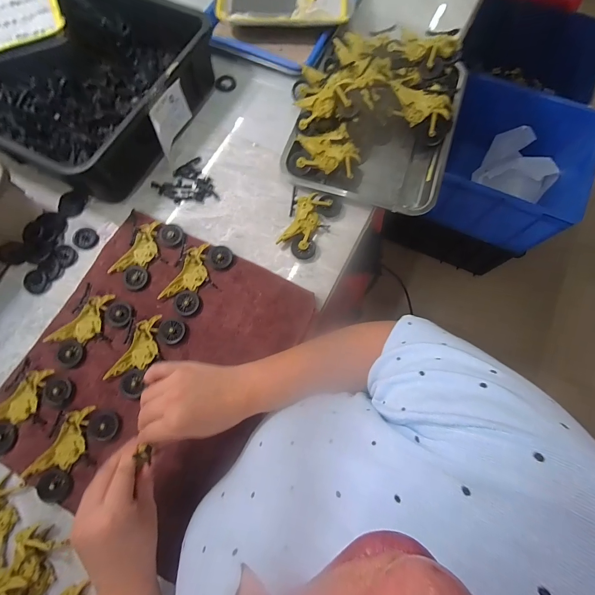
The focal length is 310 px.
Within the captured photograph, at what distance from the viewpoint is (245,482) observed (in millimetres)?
297

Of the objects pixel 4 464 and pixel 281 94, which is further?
pixel 281 94

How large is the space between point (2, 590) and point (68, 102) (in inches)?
28.26

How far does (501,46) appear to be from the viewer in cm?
122.0

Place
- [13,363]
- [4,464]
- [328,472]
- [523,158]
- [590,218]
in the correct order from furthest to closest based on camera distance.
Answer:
1. [590,218]
2. [523,158]
3. [13,363]
4. [4,464]
5. [328,472]

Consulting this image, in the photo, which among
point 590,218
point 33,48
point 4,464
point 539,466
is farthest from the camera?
point 590,218

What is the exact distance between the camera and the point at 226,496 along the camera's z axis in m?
0.31

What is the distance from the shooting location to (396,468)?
0.21m

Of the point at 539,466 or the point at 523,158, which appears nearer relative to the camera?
the point at 539,466

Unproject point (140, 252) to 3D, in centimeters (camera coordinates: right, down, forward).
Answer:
(-24.5, -7.1, 48.7)

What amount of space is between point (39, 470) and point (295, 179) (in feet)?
1.78

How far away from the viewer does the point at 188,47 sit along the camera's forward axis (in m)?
0.50

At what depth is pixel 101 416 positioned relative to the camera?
1.357 feet

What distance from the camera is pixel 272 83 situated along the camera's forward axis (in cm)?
61.7

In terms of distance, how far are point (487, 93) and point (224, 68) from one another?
100.7cm

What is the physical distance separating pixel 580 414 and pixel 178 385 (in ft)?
5.60

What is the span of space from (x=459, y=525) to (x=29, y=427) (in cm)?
51.1

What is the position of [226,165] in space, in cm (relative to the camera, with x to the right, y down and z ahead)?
(-12.4, -23.1, 54.8)

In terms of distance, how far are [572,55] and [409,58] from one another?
1.07 m

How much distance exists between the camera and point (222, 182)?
0.54m

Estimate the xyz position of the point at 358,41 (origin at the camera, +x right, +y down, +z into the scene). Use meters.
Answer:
(0.109, -0.459, 0.560)

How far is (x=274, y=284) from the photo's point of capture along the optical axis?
0.48 meters

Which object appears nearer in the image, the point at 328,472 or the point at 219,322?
the point at 328,472
